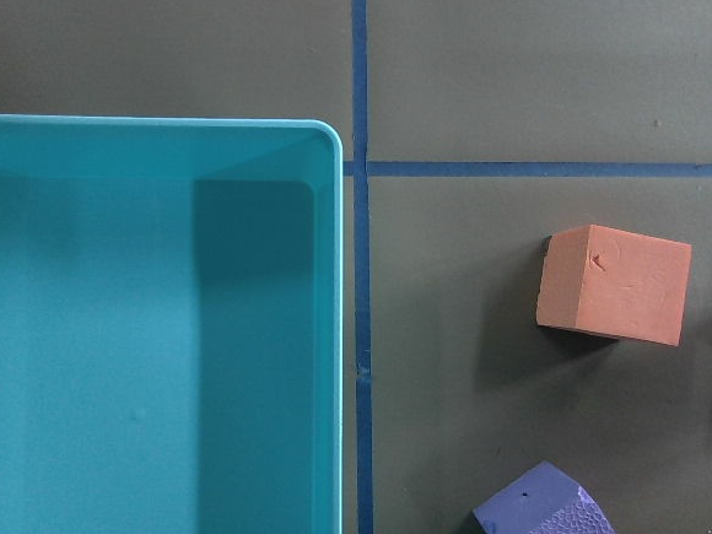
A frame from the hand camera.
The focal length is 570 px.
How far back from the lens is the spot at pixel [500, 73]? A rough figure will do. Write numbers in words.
Three hundred ninety-six millimetres
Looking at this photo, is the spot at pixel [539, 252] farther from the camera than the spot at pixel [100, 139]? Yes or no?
Yes
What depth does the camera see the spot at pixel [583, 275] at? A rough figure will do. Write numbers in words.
Three hundred thirty-six millimetres
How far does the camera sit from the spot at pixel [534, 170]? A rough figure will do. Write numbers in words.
Three hundred ninety-six millimetres
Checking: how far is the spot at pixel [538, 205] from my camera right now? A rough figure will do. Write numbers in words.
Three hundred ninety-five millimetres
